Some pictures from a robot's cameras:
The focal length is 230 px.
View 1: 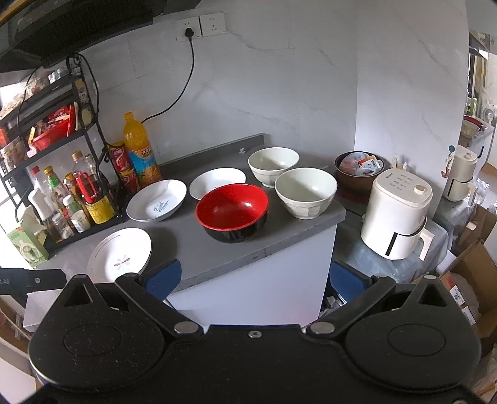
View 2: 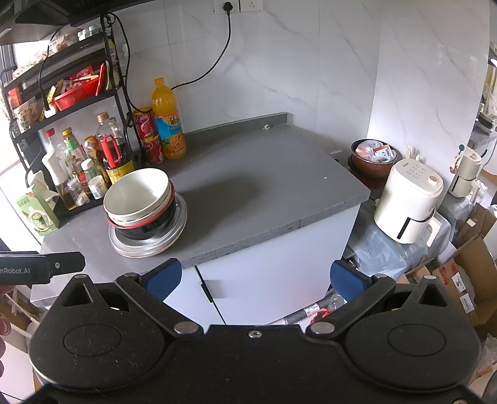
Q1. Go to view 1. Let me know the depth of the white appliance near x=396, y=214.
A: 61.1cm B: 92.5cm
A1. A

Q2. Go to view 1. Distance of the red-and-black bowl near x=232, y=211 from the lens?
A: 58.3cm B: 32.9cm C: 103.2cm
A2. A

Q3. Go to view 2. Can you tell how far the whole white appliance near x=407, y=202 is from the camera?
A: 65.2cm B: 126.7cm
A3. A

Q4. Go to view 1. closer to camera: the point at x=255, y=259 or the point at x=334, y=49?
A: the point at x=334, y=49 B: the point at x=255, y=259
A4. B

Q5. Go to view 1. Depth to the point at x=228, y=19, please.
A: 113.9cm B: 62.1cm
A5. B

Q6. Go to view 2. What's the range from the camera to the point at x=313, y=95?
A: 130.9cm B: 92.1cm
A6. B

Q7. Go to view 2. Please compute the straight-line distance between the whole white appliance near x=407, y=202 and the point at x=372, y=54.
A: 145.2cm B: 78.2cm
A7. B

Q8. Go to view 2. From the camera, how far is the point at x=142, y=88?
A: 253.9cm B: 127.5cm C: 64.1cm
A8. C

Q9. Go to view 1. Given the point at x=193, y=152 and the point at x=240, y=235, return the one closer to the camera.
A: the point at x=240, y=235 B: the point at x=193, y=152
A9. A

